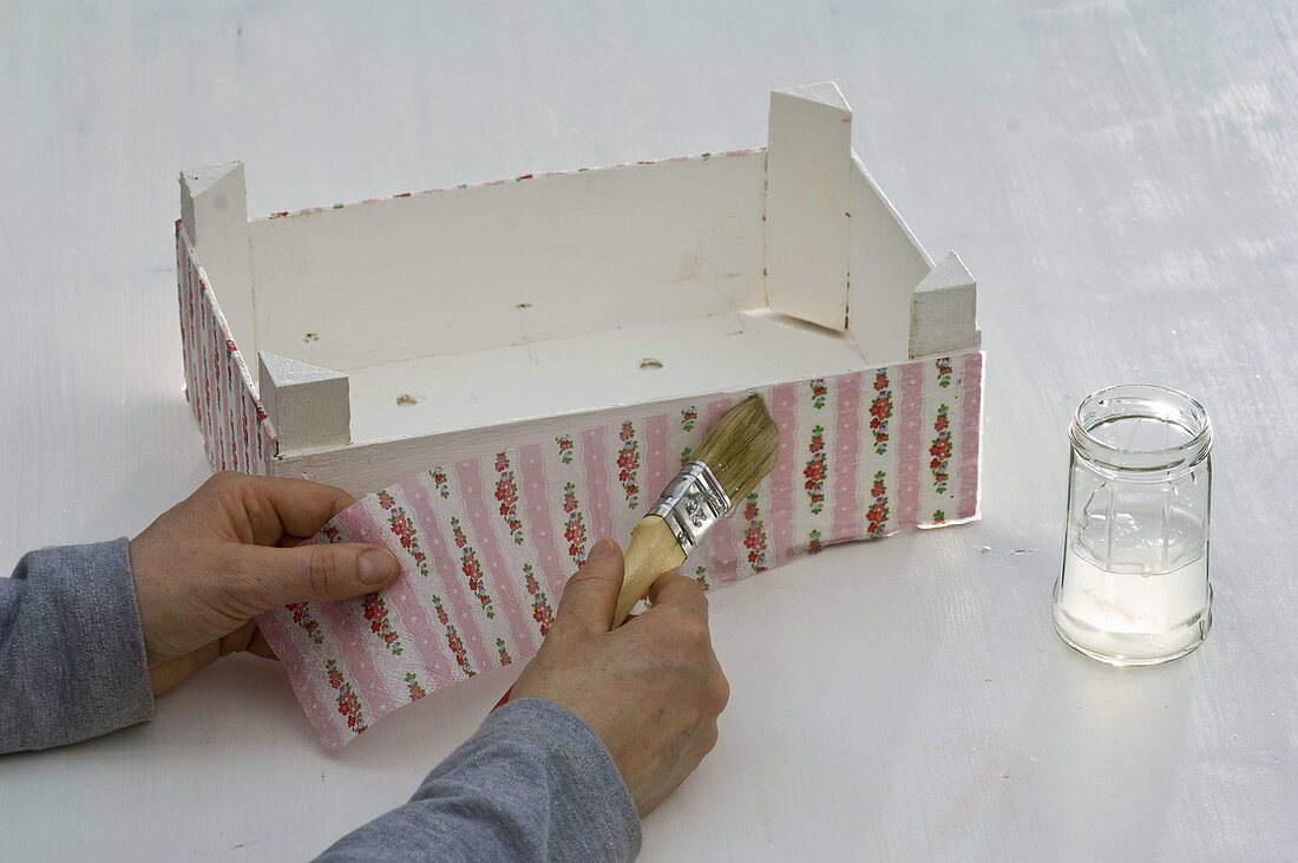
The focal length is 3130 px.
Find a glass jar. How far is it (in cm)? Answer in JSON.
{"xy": [1138, 527], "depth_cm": 133.0}
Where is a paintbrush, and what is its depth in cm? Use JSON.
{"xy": [697, 499], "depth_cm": 132.6}
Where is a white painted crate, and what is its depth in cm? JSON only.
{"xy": [546, 303], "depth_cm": 154.8}
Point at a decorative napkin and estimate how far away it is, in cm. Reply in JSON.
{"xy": [601, 491], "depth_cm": 133.6}
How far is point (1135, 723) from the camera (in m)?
1.302
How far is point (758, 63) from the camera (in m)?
1.807
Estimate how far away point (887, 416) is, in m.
1.371
